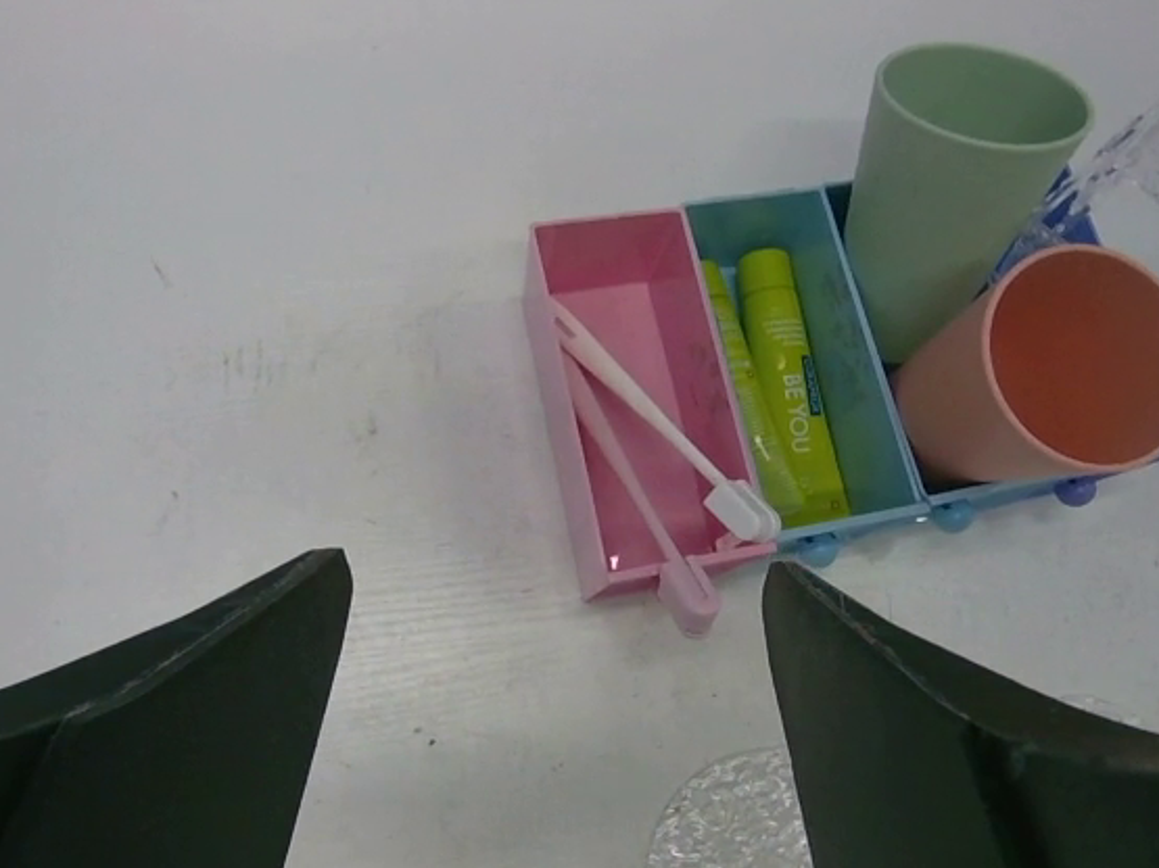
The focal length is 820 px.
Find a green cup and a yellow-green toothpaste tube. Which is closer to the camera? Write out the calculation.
Green cup: at (982, 153), depth ≈ 31.0 cm
Yellow-green toothpaste tube: at (773, 314), depth ≈ 42.1 cm
Compare the depths: 31.0 < 42.1
Answer: green cup
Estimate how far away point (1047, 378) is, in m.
0.358
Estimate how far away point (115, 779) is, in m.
0.077
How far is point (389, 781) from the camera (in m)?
0.365
